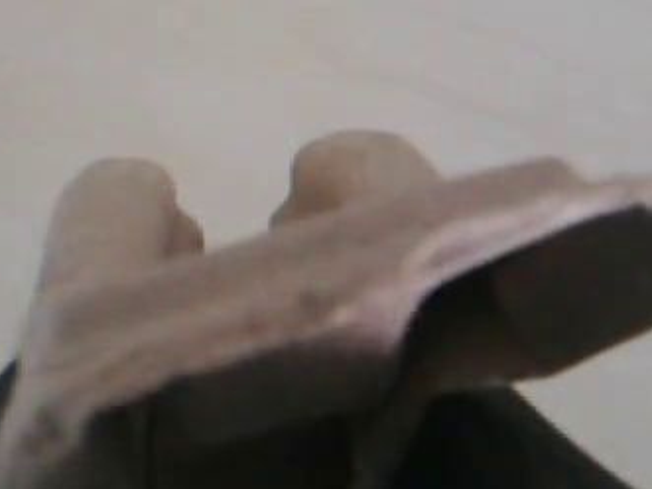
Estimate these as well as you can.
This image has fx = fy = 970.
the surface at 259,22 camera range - 35.0cm
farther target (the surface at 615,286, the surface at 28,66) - The surface at 28,66
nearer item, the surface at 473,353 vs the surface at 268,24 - The surface at 473,353
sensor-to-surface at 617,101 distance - 36.0cm
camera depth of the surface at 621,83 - 35.9cm
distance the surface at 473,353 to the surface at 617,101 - 27.6cm
